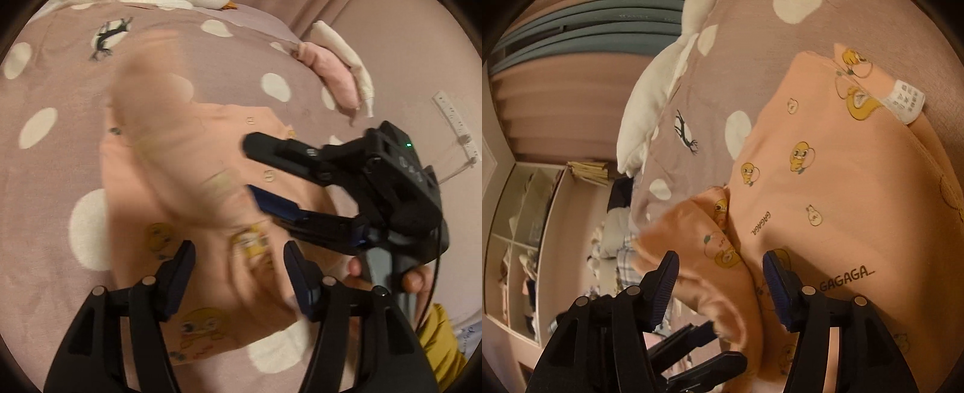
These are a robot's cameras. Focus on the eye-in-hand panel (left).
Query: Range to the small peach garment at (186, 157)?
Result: 16 cm.
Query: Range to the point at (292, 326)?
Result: 14 cm.
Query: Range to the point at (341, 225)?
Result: 13 cm.
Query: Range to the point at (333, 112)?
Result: 39 cm.
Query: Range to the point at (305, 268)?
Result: 9 cm.
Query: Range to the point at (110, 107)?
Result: 16 cm.
